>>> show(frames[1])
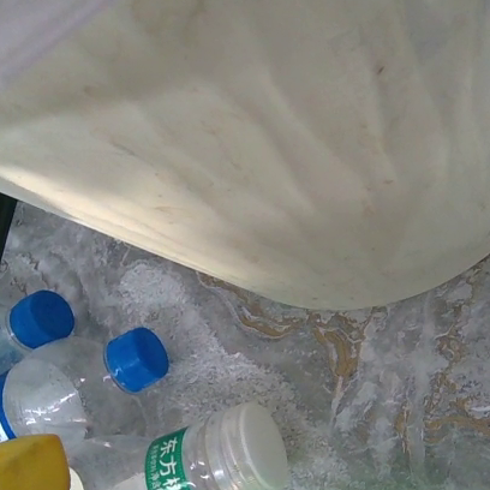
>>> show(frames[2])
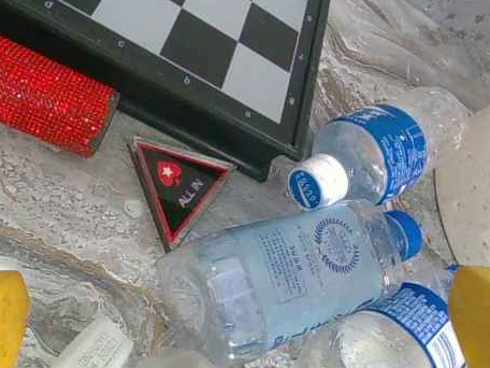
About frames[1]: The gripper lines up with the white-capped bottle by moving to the left.
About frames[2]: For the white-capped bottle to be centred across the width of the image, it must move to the left.
